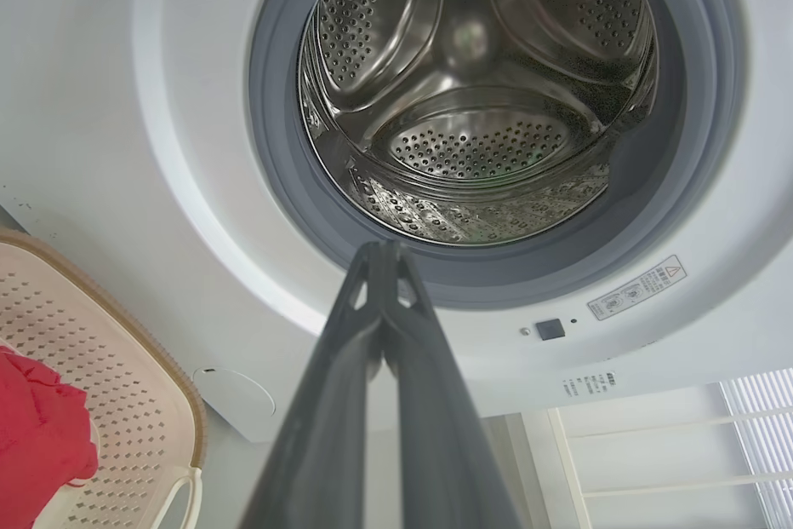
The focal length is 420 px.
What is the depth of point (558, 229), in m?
0.402
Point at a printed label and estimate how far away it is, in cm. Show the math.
Pixel: (666, 273)
Edge pixels: (594, 314), (681, 265)
Apparent span = sqrt((681 - 594)**2 + (314 - 265)**2) = 100 px
True span ~ 8.1 cm
Depth = focal length * true span / apparent span = 420 * 8.1 / 100 = 34.0 cm
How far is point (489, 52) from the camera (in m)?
0.628
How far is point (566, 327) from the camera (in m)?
0.393
